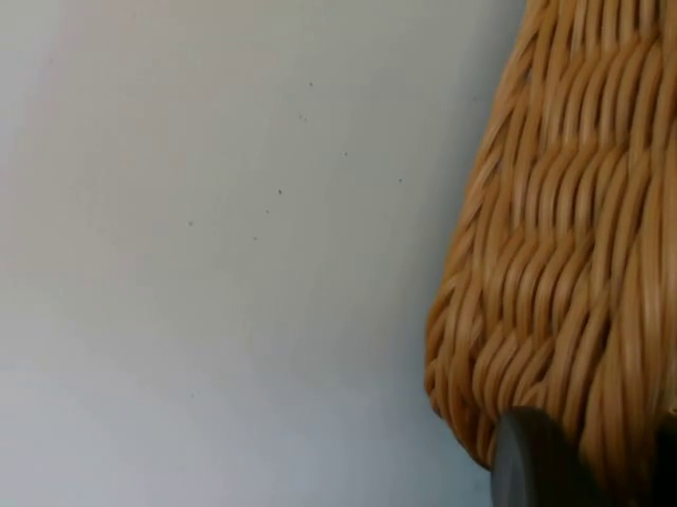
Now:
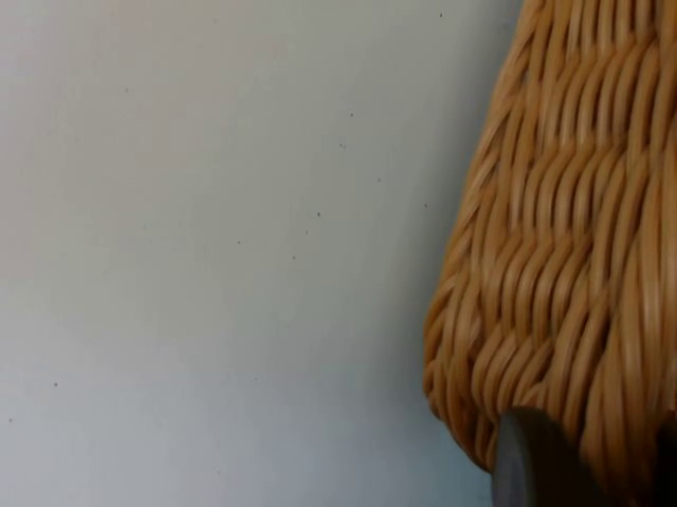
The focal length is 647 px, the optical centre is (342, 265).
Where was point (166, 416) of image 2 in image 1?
[117, 439]
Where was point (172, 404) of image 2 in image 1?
[124, 425]
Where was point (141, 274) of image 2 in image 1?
[80, 286]
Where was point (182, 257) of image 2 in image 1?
[128, 266]
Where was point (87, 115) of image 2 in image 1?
[10, 115]
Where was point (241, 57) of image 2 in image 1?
[187, 47]
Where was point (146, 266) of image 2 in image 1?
[86, 277]
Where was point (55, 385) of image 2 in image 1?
out of view
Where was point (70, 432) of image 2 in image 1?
[6, 461]
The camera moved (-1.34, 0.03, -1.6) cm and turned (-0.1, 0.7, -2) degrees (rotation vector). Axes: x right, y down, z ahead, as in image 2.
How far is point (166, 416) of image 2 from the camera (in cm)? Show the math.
Match in image 1: (117, 439)
Lens distortion: small
Without the rotation = (117, 439) rotated by (0.1, -0.7, 2) degrees = (102, 430)
Parallax in x = 102 - 166 = -64 px
Pixels from centre = 102 - 342 = -240 px
Depth = (focal length * move right - pixels from centre * move ahead) / parallax = (647 * (-1.34) - (-240) * (-1.6)) / (-64) = (-866.98 - 384) / (-64) = -1250.98 / (-64) = 19.5 cm
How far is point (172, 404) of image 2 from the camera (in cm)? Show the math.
Match in image 1: (124, 425)
Lens distortion: small
Without the rotation = (124, 425) rotated by (0.1, -0.7, 2) degrees = (110, 417)
Parallax in x = 110 - 172 = -62 px
Pixels from centre = 110 - 342 = -232 px
Depth = (focal length * move right - pixels from centre * move ahead) / parallax = (647 * (-1.34) - (-232) * (-1.6)) / (-62) = (-866.98 - 371.2) / (-62) = -1238.18 / (-62) = 20.0 cm
